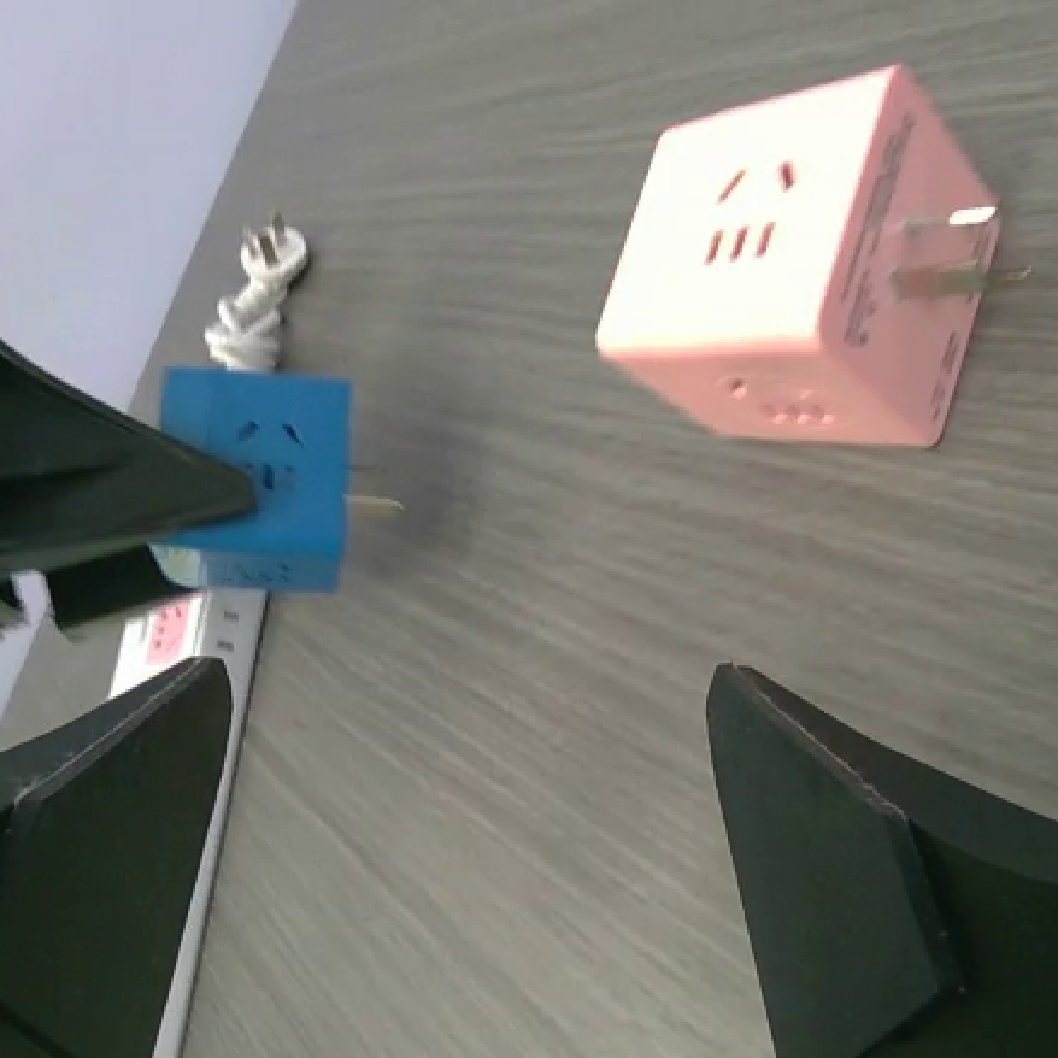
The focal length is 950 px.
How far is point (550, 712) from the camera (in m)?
0.28
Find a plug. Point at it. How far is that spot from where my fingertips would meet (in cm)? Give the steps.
Where the fingertips would meet: pixel (463, 691), depth ~ 14.9 cm
Plug: pixel (801, 278), depth ~ 18.2 cm
Ahead = object depth - fingertip depth = 18.2 - 14.9 = 3.3 cm
Right of the fingertips ~ 6.5 cm
Down from the fingertips ~ -7.6 cm
Total distance = sqrt(ahead**2 + right**2 + down**2) = sqrt(3.3**2 + 6.5**2 + (-7.6)**2) = 10.5 cm
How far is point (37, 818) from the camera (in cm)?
8.8
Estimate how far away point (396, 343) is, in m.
0.40
